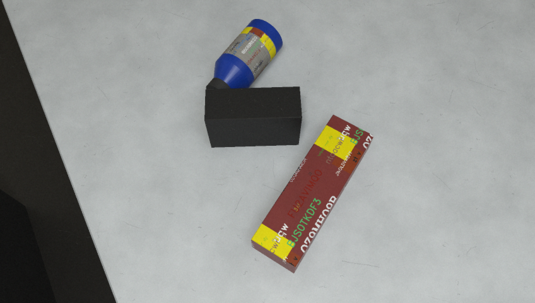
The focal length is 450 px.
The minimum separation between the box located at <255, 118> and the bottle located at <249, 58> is 11 mm.
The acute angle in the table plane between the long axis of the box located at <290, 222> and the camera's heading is 33°.
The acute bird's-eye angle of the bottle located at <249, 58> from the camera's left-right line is 56°.
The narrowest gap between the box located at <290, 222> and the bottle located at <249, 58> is 107 mm.
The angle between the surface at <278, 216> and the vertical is 90°.
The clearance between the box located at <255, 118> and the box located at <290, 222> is 20 mm.
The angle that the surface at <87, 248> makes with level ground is 0°.
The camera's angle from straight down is 26°.
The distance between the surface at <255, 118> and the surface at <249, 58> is 96 mm.
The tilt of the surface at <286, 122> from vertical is 0°.
